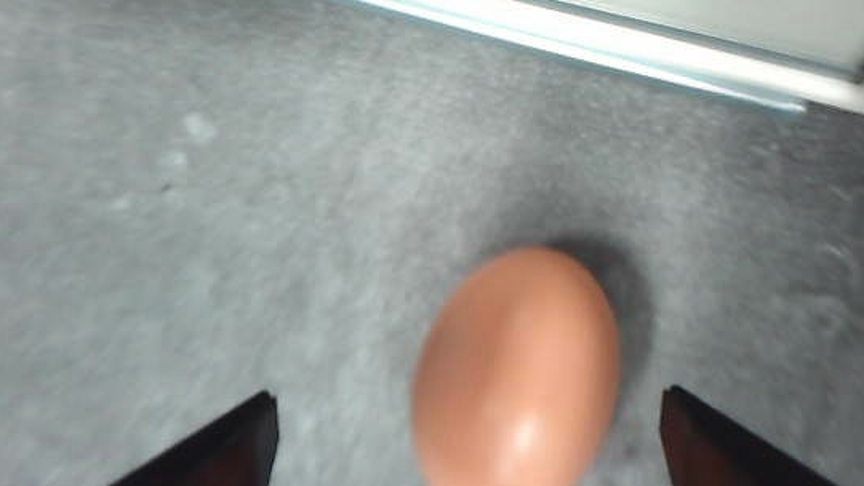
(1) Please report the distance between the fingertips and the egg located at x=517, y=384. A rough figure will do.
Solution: From the end effector fingertips to the egg located at x=517, y=384 it is 1 inch.
